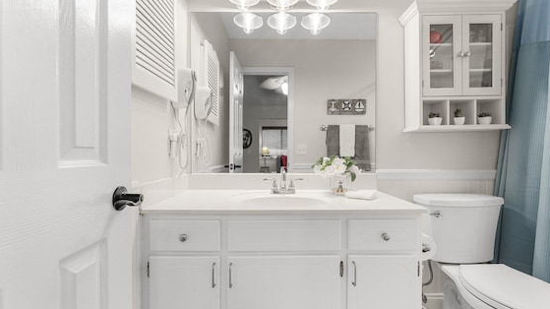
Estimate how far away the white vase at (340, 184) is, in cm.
186.9
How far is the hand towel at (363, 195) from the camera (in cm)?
168.9
